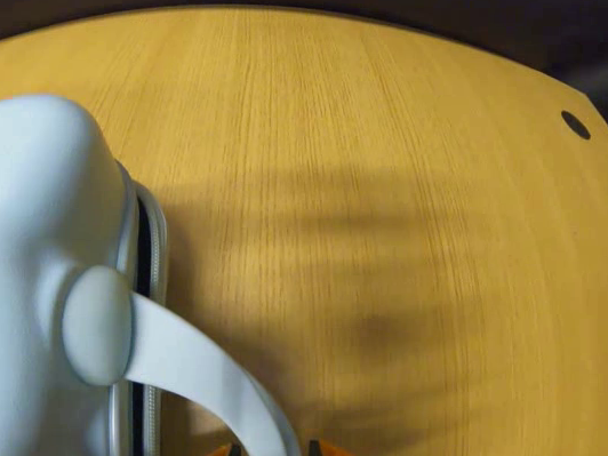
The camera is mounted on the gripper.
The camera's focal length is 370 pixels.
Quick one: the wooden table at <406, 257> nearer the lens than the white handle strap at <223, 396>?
no
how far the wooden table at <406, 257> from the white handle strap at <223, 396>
147 mm
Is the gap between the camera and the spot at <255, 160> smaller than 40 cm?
yes
